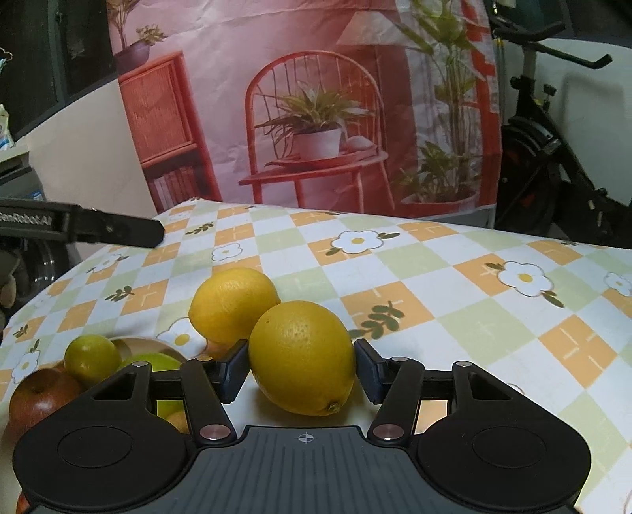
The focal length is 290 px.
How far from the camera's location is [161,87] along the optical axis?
24.80 inches

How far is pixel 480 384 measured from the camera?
0.246 ft

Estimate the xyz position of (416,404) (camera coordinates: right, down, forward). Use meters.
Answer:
(0.030, 0.033, 0.068)

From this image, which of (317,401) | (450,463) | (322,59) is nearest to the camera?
(450,463)

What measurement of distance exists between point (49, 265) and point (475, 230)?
4.696 feet

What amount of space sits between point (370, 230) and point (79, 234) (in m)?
0.295

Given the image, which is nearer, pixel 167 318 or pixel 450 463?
pixel 450 463

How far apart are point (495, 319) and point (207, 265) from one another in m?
0.298

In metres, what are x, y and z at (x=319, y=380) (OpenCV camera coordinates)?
(0.007, 0.042, 0.114)

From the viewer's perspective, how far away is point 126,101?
623 mm

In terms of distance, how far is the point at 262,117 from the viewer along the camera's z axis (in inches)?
29.17

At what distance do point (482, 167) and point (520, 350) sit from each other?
1.032 m

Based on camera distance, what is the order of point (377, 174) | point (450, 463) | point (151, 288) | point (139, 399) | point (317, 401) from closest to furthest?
point (450, 463), point (139, 399), point (317, 401), point (151, 288), point (377, 174)

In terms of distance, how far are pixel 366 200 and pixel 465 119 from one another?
0.483 m

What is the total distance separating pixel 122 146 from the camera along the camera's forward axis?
3.105 ft

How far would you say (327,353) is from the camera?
118mm

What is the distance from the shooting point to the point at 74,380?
13.6 cm

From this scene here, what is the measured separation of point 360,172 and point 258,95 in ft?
1.277

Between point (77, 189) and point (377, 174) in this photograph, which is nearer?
point (377, 174)

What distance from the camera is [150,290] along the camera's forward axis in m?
0.308

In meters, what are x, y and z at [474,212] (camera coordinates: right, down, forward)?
(0.677, -0.255, 1.003)

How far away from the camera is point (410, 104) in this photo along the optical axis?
2.535 ft
